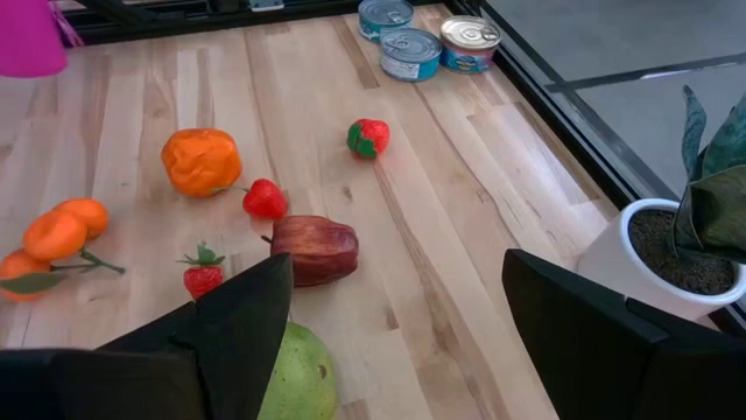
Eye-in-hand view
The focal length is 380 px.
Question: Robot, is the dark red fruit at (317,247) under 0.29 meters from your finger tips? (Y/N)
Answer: Y.

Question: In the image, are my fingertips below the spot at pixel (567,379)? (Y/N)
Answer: N.

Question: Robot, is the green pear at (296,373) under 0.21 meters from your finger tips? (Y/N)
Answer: Y.

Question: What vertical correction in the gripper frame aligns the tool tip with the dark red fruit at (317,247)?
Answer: Down: 0.082 meters.

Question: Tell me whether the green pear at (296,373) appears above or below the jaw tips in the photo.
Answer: Below.

